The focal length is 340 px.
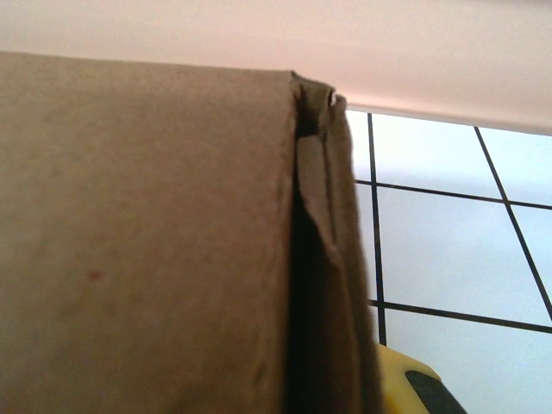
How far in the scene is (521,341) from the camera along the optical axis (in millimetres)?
184

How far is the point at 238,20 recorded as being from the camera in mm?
318

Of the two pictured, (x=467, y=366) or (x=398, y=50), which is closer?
(x=467, y=366)

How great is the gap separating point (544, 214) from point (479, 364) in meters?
0.14

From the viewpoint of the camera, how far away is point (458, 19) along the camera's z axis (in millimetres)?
292

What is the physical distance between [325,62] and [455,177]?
16.4 centimetres

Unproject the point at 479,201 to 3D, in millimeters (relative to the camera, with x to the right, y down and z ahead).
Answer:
(153, -7, 254)

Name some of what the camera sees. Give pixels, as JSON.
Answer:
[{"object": "folded side wall", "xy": [323, 260]}]

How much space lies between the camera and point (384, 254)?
0.22 metres

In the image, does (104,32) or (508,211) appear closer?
(508,211)

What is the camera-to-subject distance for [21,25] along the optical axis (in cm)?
35.2

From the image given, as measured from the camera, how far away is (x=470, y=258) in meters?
0.22

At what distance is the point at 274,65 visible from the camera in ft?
1.12

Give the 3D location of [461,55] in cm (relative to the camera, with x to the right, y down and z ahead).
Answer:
(17.1, -14.3, 31.2)

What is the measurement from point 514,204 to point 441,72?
0.15m

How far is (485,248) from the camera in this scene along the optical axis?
0.23m

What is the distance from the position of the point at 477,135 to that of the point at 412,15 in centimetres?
12.1

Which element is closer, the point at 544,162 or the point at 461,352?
the point at 461,352
